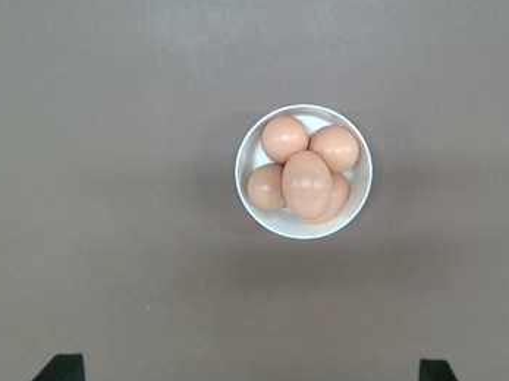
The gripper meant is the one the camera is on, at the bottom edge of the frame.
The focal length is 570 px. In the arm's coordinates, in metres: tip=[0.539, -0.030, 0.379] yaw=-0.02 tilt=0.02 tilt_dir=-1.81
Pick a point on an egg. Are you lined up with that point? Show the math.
Egg: pixel (305, 183)
Spot straight below the gripper: (279, 179)
Error right in the picture ≈ 0.023 m
Error up in the picture ≈ -0.002 m
Picture right, in the arm's axes = (cos(yaw), sin(yaw)) = (cos(-0.02), sin(-0.02)) = (1.000, -0.020)
Picture up, in the arm's axes = (-sin(yaw), cos(yaw)) = (0.020, 1.000)
Move = error right × picture right + error up × picture up = 0.023 × (1.000, -0.020) + (-0.002) × (0.020, 1.000) = (0.023, -0.002) m
Goal = tip + move = (0.539, -0.030) + (0.023, -0.002) = (0.562, -0.032) m
Distance to move = √(0.023² + (-0.002)²) = 0.023 m
Lined up (within 0.02 m)? 0.023 ≥ 0.02, so no
